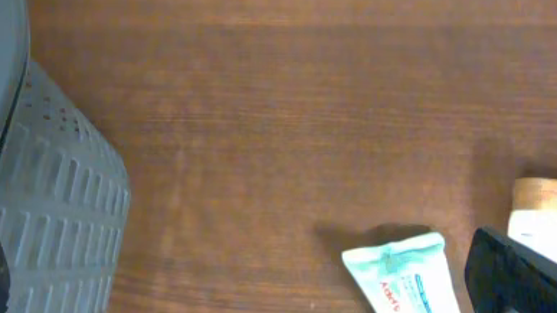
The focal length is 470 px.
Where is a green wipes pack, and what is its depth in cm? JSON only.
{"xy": [400, 271], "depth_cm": 35.9}
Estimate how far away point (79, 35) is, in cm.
51.5
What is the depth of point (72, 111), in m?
0.312
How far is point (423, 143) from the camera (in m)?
0.425
